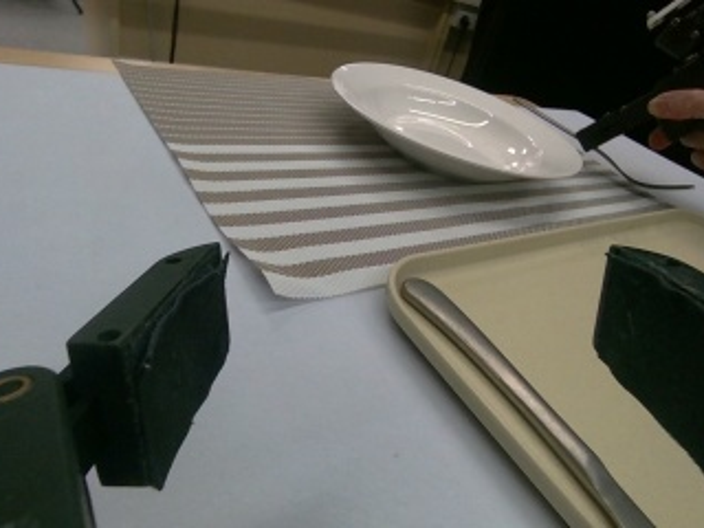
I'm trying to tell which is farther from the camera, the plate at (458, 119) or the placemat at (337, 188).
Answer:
plate
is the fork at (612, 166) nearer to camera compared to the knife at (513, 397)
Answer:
No.
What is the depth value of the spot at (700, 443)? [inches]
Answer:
2.9
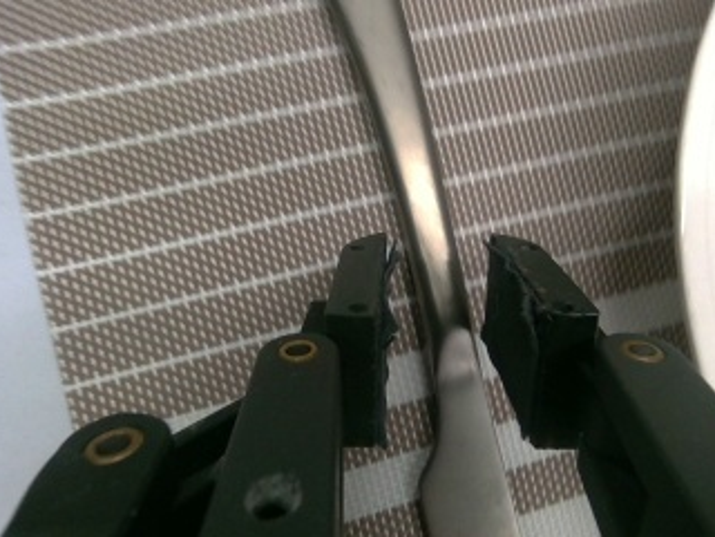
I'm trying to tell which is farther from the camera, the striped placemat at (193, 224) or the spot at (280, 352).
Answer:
striped placemat at (193, 224)
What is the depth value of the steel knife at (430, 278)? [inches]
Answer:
4.0
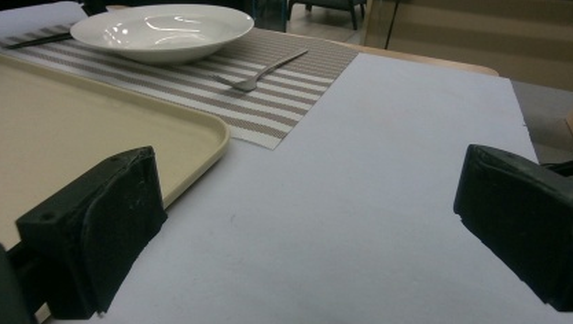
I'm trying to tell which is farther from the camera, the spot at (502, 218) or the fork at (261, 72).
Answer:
fork at (261, 72)
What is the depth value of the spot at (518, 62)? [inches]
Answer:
48.8
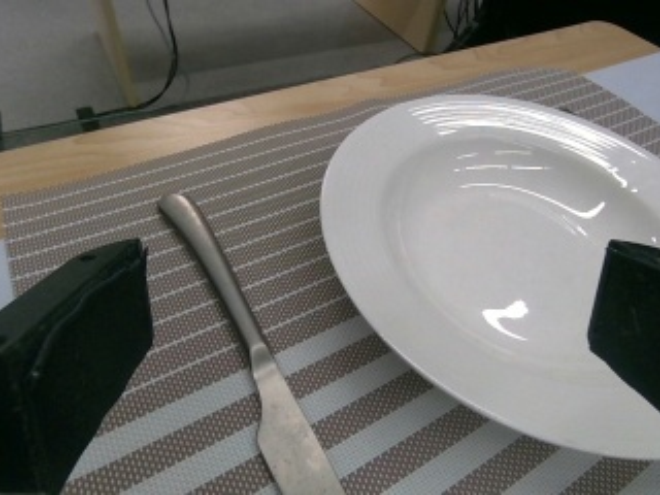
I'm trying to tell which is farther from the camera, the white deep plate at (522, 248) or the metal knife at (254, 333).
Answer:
white deep plate
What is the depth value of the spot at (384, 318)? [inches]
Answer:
6.8
